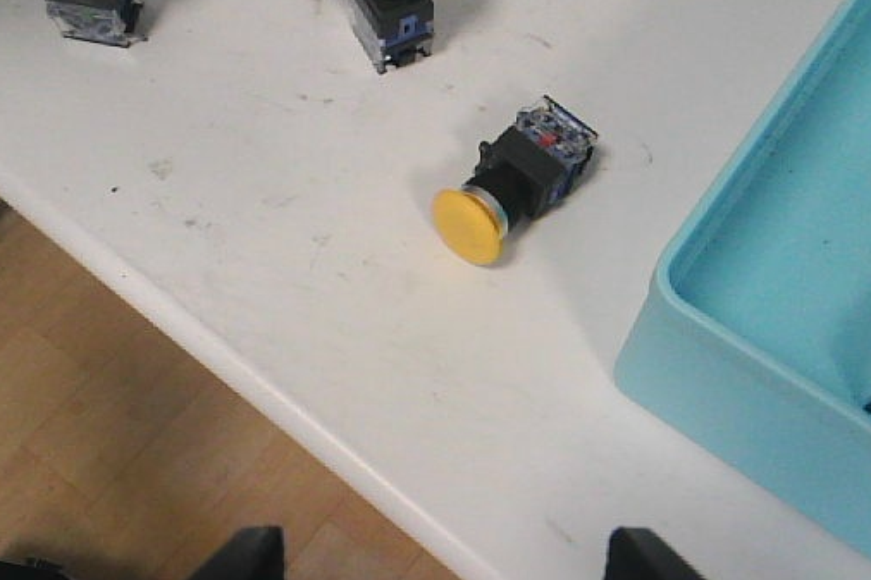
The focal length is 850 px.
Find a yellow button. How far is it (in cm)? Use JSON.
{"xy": [469, 224], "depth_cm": 37.1}
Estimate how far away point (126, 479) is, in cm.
109.6
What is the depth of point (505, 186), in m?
0.374
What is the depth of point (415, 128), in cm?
41.7
